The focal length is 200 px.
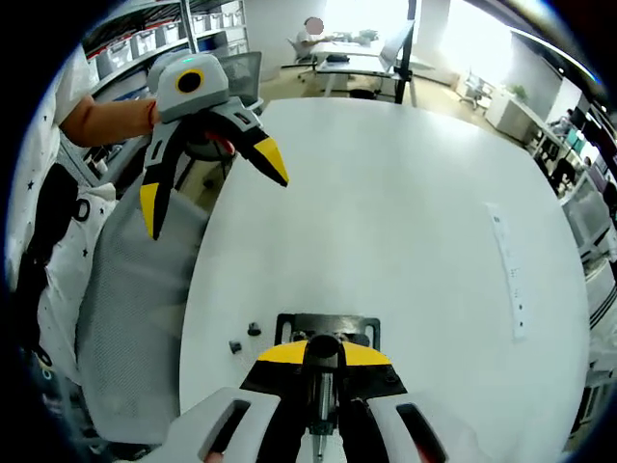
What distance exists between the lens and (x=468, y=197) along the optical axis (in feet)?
1.17

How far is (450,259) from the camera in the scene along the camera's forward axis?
29.2 centimetres

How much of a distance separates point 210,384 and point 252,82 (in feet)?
4.47

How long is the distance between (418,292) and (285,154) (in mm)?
373

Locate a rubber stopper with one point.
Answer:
(323,348)

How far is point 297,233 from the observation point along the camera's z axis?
1.047 ft

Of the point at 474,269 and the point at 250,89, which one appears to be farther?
the point at 250,89

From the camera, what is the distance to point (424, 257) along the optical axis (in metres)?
0.30

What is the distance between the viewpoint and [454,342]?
23.2cm

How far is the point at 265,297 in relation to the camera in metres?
0.27

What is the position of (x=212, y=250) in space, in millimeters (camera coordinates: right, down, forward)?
(-178, 7, 310)

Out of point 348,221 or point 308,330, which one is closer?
point 308,330

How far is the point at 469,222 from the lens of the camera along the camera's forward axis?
0.33 metres

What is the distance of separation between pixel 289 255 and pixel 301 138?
30.3 cm

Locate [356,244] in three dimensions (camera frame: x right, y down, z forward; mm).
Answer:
(57, -2, 309)

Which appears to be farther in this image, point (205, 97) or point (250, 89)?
point (250, 89)

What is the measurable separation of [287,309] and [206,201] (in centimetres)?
131.5

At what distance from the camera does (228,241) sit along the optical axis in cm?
31.7
